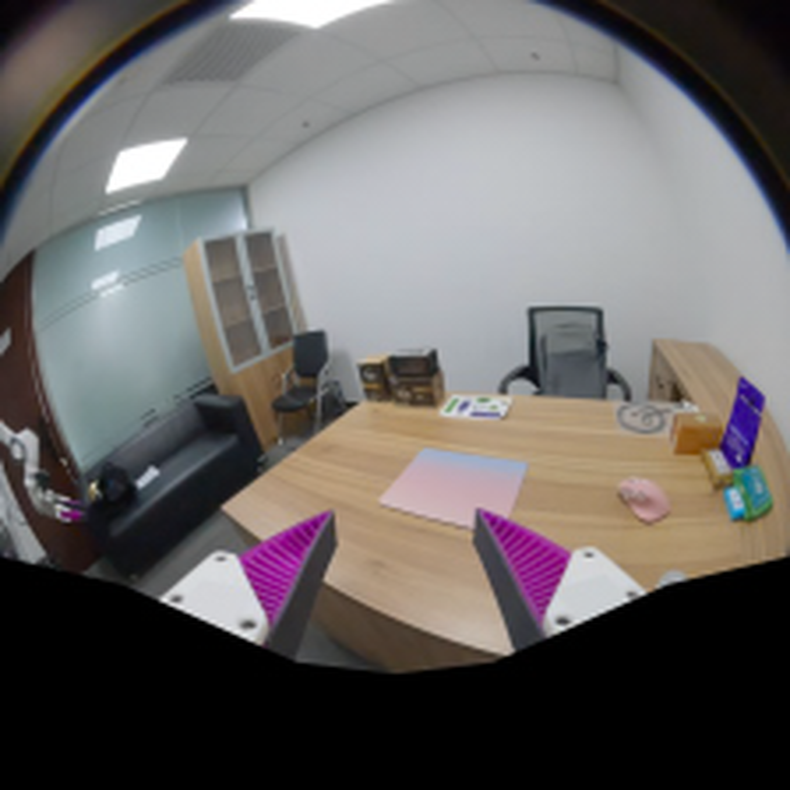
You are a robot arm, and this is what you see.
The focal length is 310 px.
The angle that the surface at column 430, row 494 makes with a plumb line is 90 degrees.
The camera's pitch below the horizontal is 22 degrees.
